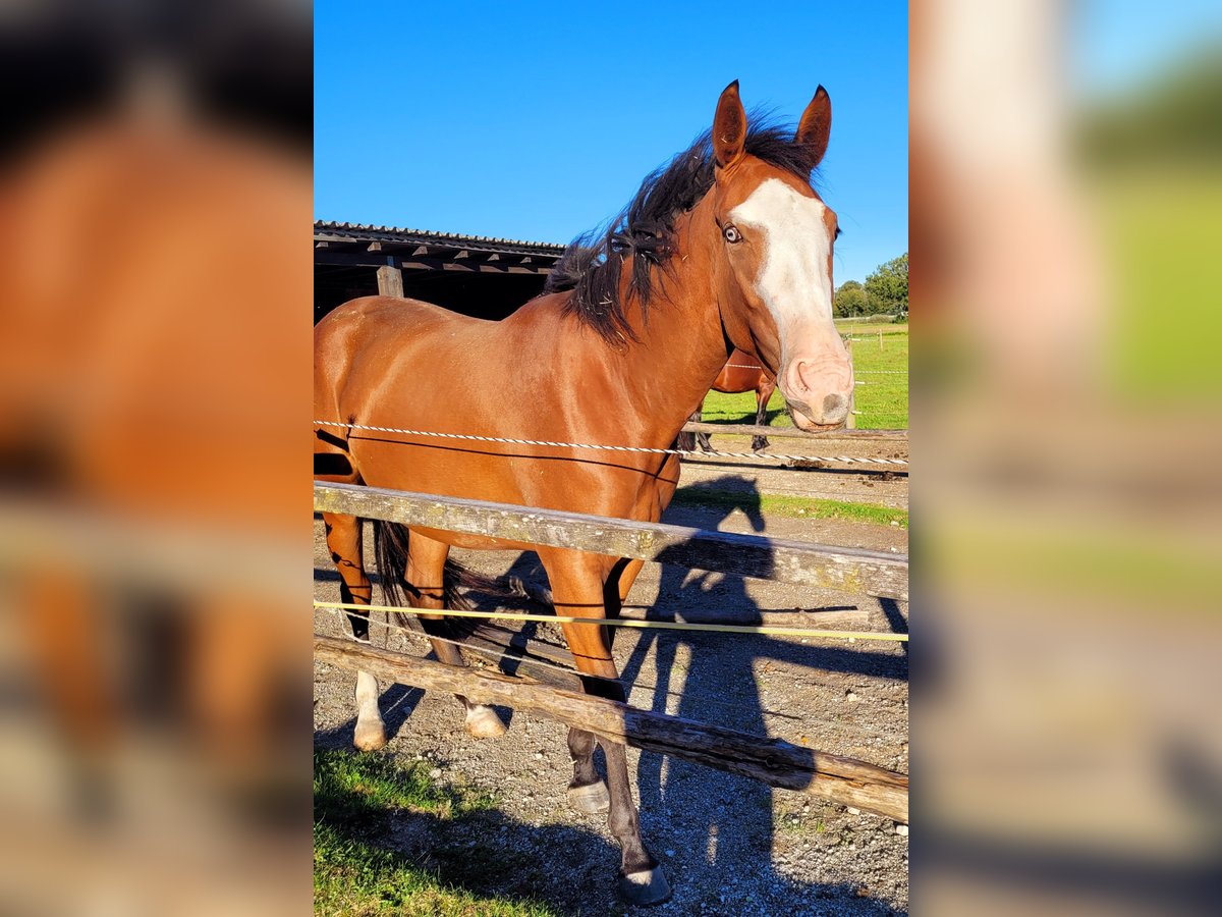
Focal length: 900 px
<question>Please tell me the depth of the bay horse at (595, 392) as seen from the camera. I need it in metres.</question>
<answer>About 2.62 m</answer>
